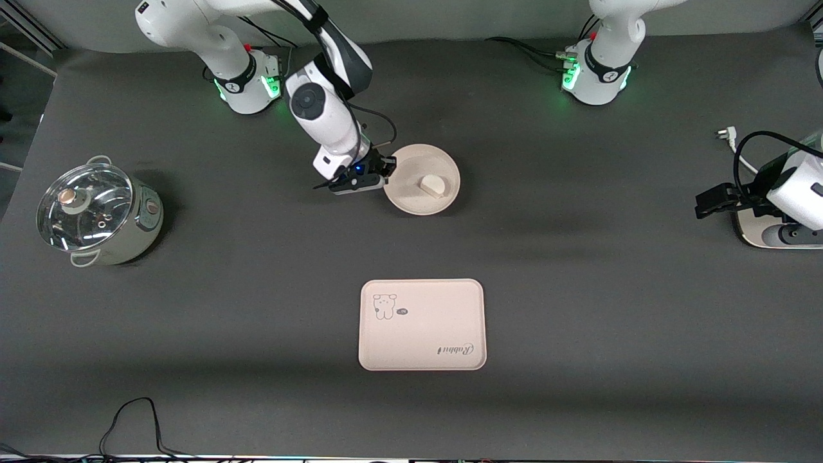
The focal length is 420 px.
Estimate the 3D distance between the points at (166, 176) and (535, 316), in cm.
108.6
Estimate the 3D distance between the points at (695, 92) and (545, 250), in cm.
68.1
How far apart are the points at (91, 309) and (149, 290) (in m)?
0.150
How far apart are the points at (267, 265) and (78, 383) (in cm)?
51.9
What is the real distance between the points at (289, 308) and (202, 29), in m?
0.697
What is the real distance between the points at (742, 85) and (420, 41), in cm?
96.2
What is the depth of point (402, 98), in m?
1.253
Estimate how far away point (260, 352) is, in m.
1.019
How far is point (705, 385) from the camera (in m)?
0.949
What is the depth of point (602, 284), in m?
1.039
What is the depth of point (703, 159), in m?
1.148
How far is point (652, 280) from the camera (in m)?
1.038
